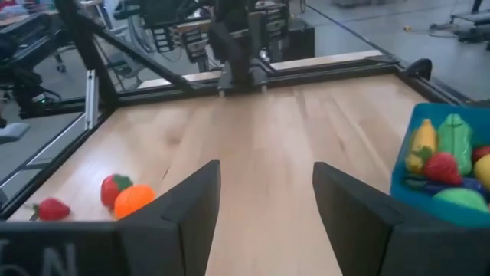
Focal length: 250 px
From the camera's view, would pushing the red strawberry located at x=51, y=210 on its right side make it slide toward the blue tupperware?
No
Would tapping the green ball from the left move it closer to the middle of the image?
No
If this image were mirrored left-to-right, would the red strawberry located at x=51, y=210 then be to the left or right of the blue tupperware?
Right
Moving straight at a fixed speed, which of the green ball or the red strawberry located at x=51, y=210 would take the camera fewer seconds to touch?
The green ball
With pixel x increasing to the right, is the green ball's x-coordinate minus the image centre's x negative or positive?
Positive
